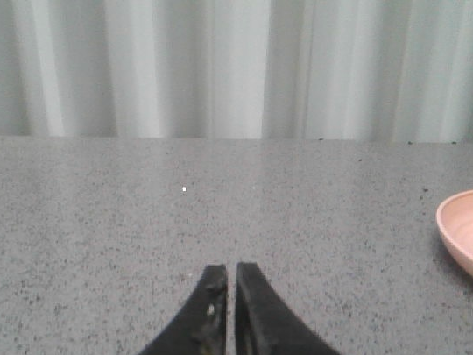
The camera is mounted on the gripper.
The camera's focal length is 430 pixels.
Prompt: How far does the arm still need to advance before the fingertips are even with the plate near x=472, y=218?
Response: 9 in.

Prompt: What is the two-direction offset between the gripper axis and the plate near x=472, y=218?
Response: Right by 8 in and down by 3 in.

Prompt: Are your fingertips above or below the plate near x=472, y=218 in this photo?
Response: Below.

